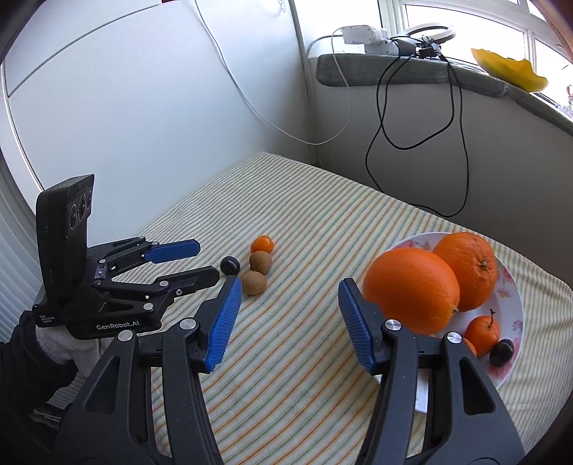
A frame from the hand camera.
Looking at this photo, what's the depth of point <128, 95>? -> 0.240 metres
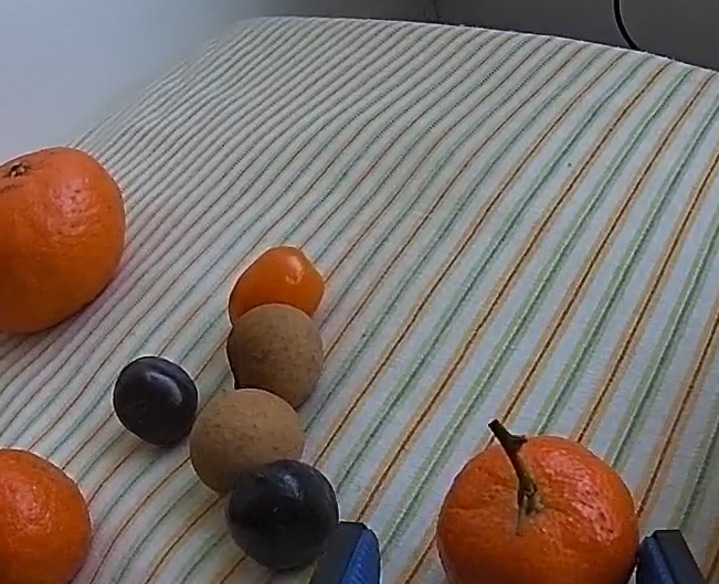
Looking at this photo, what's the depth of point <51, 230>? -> 0.218 metres
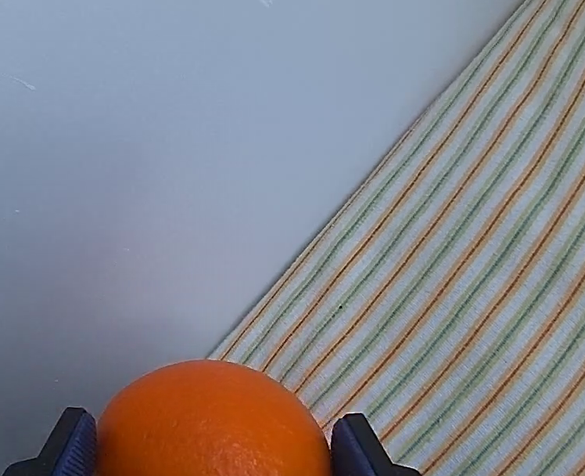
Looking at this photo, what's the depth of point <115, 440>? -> 0.099 metres
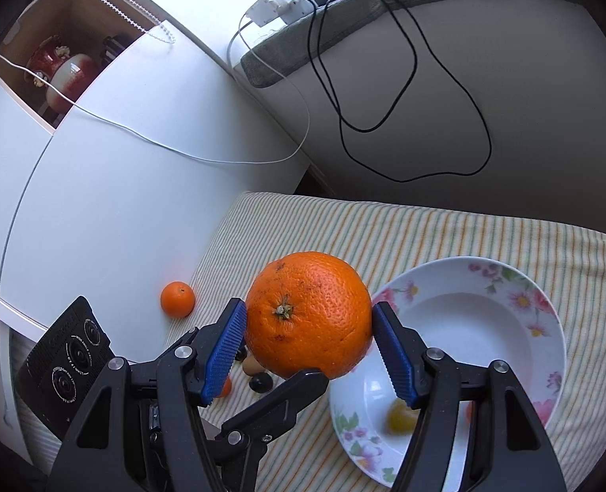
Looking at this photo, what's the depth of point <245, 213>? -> 0.399 metres
